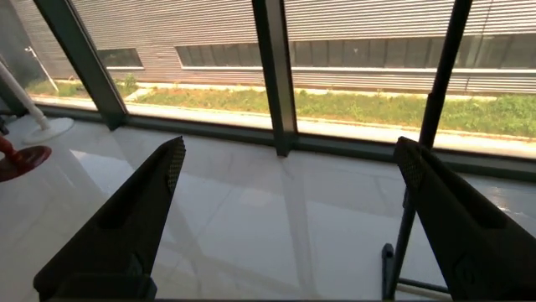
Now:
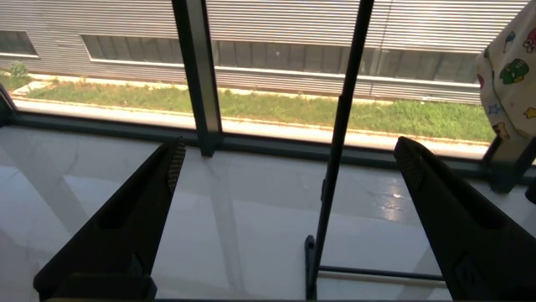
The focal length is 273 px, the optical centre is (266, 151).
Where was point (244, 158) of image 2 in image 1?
[318, 159]
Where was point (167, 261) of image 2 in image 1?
[242, 253]
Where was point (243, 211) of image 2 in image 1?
[316, 212]
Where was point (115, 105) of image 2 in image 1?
[201, 107]
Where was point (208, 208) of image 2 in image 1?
[282, 206]
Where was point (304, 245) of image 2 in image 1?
[381, 253]
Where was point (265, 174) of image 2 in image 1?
[339, 176]
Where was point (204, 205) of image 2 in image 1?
[278, 203]
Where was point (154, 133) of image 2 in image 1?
[233, 133]
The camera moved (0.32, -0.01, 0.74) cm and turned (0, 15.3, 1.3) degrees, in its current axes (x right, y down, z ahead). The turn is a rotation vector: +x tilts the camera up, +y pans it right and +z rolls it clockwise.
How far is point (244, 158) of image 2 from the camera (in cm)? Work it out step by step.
In image 1: (318, 159)
Lens distortion: small
Without the rotation = (318, 159) rotated by (0, -15.3, -1.3) degrees = (245, 159)
Disparity in x = 245 − 244 = 1 px, too small to triangulate
Depth by eye ≈ 122.9 cm
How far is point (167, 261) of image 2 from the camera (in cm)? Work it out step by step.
In image 1: (242, 253)
Lens distortion: small
Without the rotation = (242, 253) rotated by (0, -15.3, -1.3) degrees = (167, 261)
Disparity in x = 167 − 167 = 0 px, too small to triangulate
Depth by eye ≈ 87.2 cm
